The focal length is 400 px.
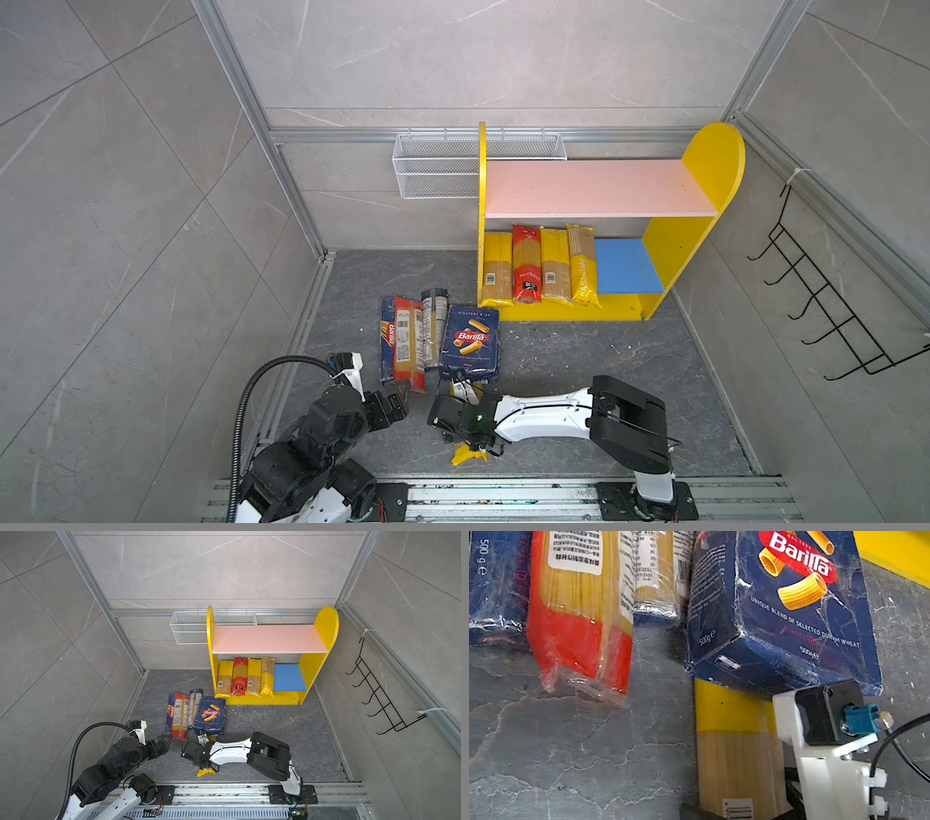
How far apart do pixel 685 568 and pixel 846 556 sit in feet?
0.487

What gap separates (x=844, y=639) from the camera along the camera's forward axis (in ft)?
1.051

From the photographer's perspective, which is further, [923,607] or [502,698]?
[923,607]

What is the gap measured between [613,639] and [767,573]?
126mm

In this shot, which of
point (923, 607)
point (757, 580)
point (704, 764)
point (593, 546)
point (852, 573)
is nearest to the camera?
point (593, 546)

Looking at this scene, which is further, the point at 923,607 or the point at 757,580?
the point at 923,607

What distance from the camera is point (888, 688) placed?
48.6 cm

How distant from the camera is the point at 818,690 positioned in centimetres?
23.8

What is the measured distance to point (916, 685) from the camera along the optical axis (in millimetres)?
515

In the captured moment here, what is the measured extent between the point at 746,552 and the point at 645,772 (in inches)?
6.73

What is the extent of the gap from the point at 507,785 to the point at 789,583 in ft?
0.789

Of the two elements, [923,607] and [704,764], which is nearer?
[704,764]

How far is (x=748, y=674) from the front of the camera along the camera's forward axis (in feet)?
0.978

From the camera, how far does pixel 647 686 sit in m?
0.326

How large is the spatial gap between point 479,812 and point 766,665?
0.657 feet

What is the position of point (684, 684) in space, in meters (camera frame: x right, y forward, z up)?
(-0.013, 0.343, -0.005)

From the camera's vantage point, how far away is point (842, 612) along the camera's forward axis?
33.0 centimetres

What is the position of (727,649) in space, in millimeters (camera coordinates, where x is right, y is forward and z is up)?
(19, 273, 18)

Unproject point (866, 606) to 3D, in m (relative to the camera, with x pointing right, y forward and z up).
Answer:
(0.141, 0.342, 0.057)

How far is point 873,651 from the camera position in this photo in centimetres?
32.5

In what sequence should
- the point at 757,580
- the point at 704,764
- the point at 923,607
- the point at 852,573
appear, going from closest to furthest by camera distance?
1. the point at 757,580
2. the point at 704,764
3. the point at 852,573
4. the point at 923,607

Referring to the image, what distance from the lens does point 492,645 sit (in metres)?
0.271

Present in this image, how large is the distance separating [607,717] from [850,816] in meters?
0.172
